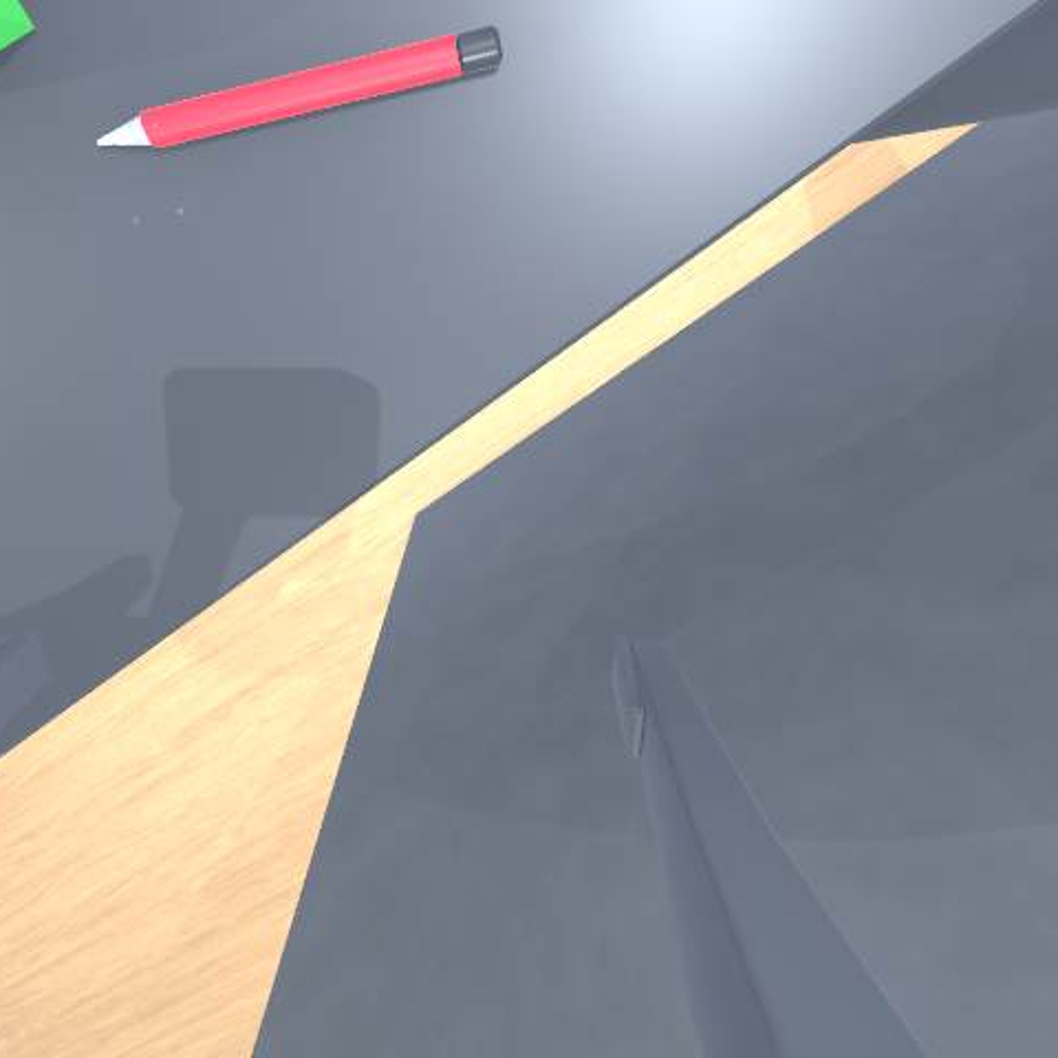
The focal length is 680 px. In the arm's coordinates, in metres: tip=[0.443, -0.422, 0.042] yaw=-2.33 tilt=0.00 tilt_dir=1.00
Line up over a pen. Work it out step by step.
Pen: at (314, 89)
Spot straight below the gripper: (407, 457)
Offset right in the image ≈ -0.014 m
Offset up in the image ≈ 0.090 m
Image right, in the arm's axes = (cos(yaw), sin(yaw)) = (cos(-2.33), sin(-2.33)) = (-0.688, -0.725)
Image up, in the arm's axes = (-sin(yaw), cos(yaw)) = (0.725, -0.688)
Move = offset right × image right + offset up × image up = -0.014 × (-0.688, -0.725) + 0.090 × (0.725, -0.688) = (0.075, -0.052) m
Target = tip + move = (0.443, -0.422) + (0.075, -0.052) = (0.518, -0.474) m
Distance to move = √(0.075² + (-0.052)²) = 0.091 m
Lined up to begin with (within 0.02 m)? 0.091 ≥ 0.02, so no
